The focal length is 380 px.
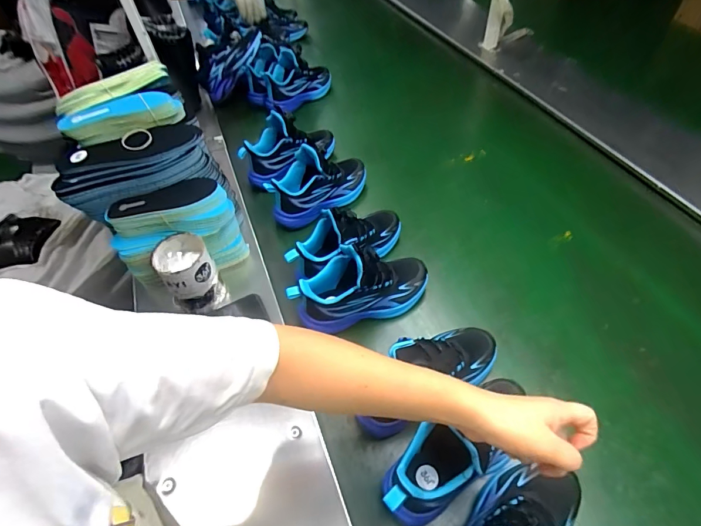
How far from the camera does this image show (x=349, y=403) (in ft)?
1.08

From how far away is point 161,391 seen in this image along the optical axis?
0.24 meters

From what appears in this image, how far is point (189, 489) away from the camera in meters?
0.51

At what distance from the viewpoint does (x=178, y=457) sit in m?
0.53

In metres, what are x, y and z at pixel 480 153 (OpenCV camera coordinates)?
(0.310, -0.260, 0.913)

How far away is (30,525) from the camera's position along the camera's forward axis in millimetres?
185

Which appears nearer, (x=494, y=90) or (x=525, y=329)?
(x=525, y=329)

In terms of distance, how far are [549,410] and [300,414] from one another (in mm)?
336

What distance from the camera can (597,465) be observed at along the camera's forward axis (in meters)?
0.49

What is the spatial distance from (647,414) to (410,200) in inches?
21.82

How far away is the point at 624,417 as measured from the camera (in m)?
0.53

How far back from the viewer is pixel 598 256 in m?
0.70

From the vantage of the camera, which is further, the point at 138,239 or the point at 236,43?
the point at 236,43

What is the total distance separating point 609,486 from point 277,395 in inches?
17.72

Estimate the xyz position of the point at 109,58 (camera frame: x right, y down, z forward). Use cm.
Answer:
(-57.4, -48.5, 91.3)

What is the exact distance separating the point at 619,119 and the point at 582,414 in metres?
0.90

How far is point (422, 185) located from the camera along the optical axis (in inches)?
34.77

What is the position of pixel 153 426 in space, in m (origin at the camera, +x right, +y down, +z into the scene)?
(-0.128, 0.106, 0.250)

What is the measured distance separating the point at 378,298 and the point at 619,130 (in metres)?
0.78

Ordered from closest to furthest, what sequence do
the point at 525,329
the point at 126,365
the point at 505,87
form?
the point at 126,365 < the point at 525,329 < the point at 505,87

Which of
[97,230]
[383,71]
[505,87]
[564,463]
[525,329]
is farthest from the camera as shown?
[383,71]

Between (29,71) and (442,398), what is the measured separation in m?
1.89

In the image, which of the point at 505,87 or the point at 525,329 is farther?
the point at 505,87
